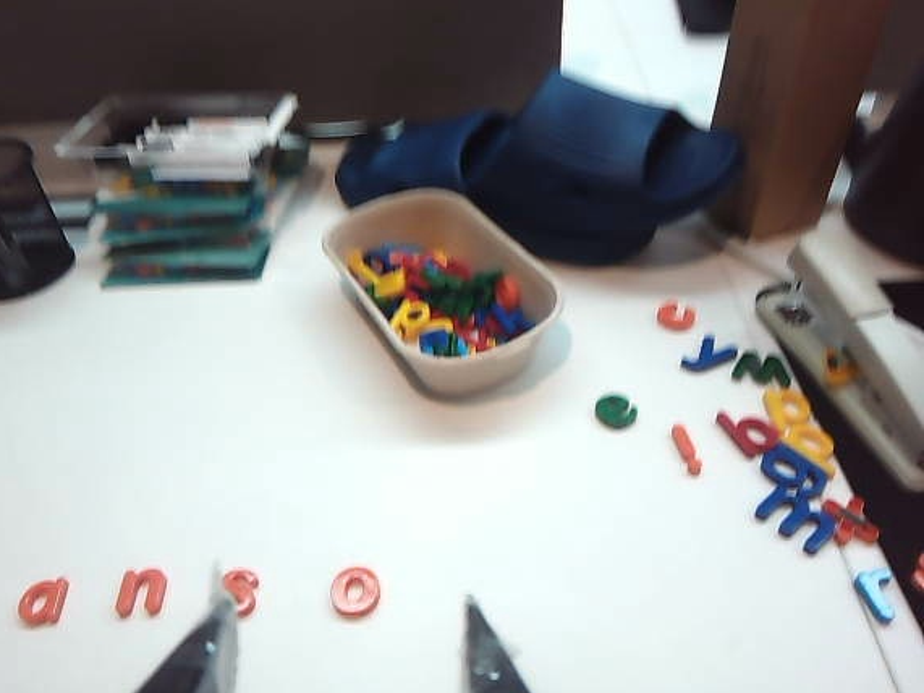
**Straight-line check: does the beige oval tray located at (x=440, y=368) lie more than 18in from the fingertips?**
no

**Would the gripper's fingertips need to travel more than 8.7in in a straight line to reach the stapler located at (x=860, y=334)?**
yes

